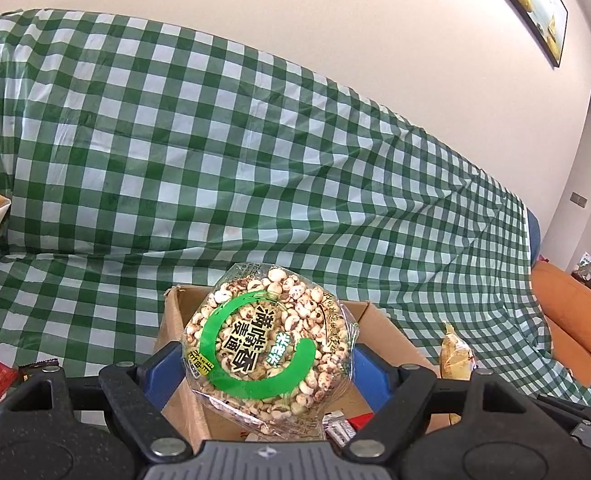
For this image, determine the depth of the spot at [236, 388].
12.9 cm.

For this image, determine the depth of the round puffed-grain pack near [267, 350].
13.7 cm.

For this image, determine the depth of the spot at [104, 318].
39.8 cm.

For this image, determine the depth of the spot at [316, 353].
13.6 cm.

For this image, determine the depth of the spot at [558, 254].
231.5 cm.

